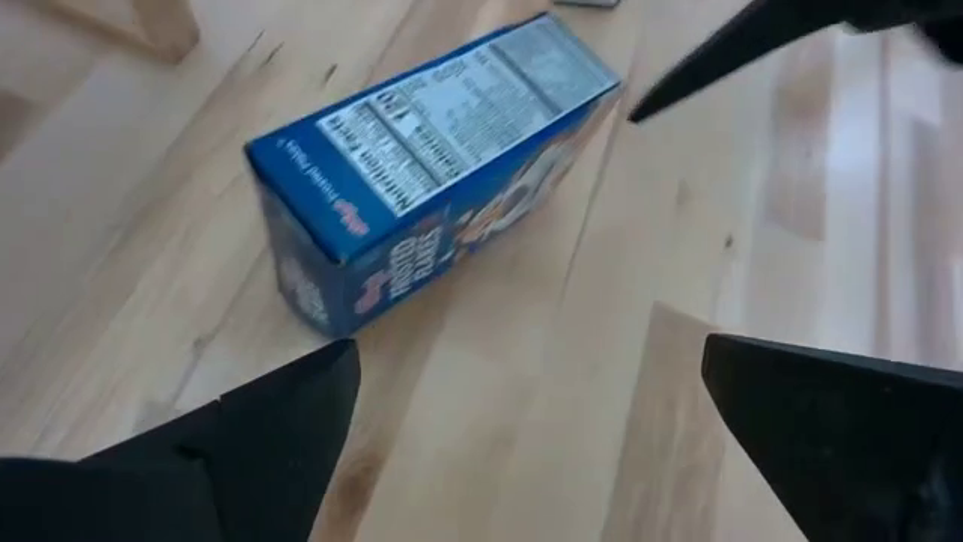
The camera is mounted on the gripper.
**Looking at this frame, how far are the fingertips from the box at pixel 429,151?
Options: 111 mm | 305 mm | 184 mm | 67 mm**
67 mm

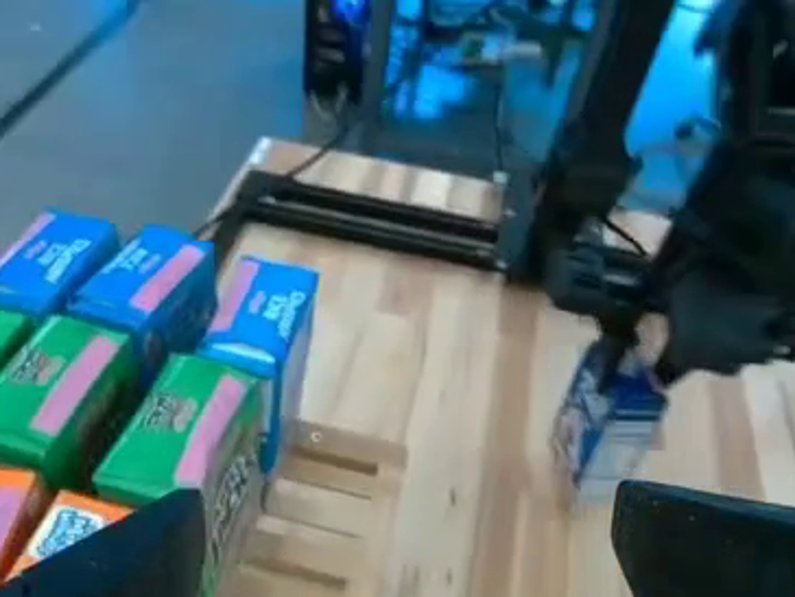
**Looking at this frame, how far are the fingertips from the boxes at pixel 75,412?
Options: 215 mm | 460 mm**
215 mm

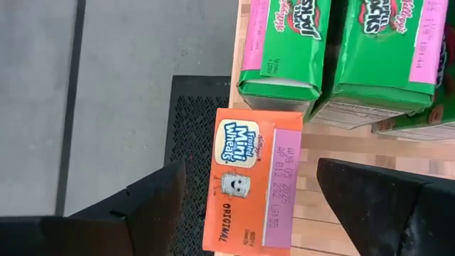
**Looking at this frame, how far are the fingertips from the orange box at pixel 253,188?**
9 mm

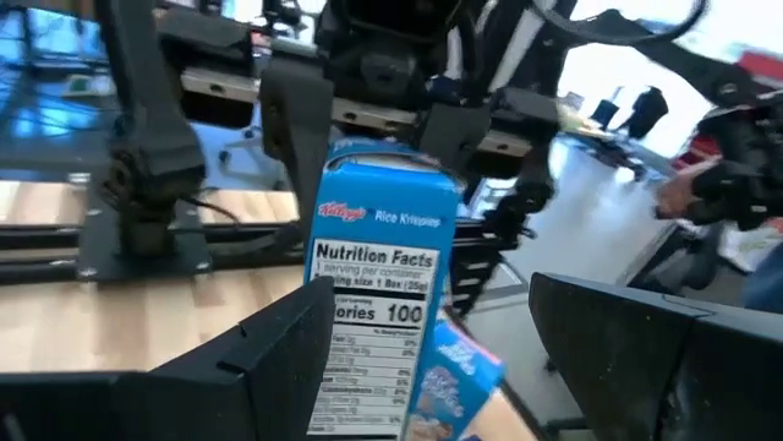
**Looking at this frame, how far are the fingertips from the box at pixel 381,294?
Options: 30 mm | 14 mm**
30 mm

